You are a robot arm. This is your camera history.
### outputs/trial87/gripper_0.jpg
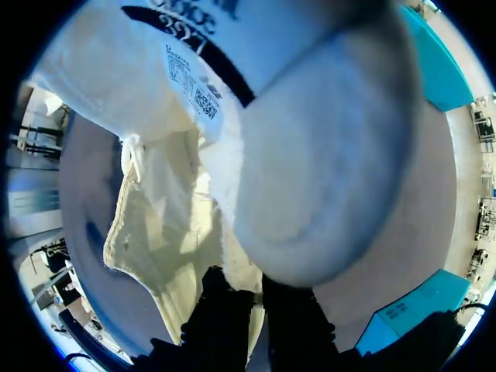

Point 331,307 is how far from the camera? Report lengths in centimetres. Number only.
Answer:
16.5
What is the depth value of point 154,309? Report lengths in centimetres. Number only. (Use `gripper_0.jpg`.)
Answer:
15.8
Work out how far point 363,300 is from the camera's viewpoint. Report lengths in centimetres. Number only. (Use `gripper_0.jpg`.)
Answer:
16.8
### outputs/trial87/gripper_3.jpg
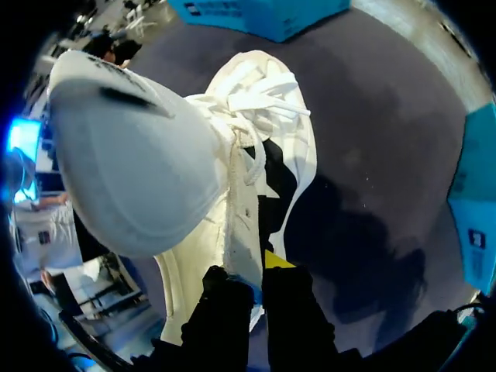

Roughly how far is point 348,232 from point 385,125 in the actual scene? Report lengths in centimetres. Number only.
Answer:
16.7
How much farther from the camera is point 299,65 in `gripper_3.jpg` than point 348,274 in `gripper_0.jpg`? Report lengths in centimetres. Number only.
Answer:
3.5
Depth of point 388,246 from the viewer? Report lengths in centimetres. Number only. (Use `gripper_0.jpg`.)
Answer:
16.5
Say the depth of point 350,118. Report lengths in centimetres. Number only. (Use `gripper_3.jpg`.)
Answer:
18.7
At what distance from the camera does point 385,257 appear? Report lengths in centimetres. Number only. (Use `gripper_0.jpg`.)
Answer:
16.6
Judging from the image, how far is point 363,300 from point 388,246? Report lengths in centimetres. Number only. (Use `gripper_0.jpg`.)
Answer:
9.3
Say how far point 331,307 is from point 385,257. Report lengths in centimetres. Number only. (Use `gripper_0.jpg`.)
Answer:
10.2
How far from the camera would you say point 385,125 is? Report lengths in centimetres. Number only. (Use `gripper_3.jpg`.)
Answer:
17.4
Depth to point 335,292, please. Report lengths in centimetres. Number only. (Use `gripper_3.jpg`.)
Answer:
19.3
